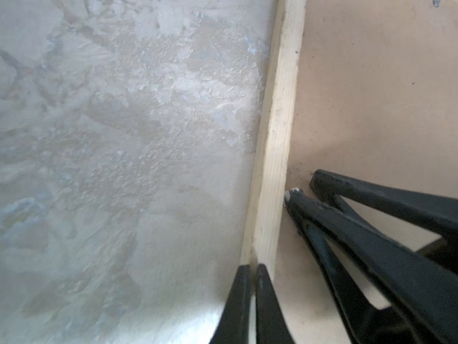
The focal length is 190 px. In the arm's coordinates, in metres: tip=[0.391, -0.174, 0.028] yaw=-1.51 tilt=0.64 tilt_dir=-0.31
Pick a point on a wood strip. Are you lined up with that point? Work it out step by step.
Wood strip: pixel (262, 228)
Going straight down, the gripper lands at: (242, 262)
Error right in the image ~ 0.006 m
Error up in the image ~ 0.021 m
Image right, in the arm's axes = (cos(yaw), sin(yaw)) = (cos(-1.51), sin(-1.51)) = (0.061, -0.998)
Image up, in the arm's axes = (-sin(yaw), cos(yaw)) = (0.998, 0.061)
Move = error right * image right + error up * image up = 0.006 * (0.061, -0.998) + 0.021 * (0.998, 0.061) = (0.021, -0.005) m
Target = tip + move = (0.391, -0.174) + (0.021, -0.005) = (0.412, -0.179) m
Distance to move = sqrt(0.021**2 + (-0.005)**2) = 0.022 m
Lined up (within 0.02 m)? 0.022 >= 0.02, so no
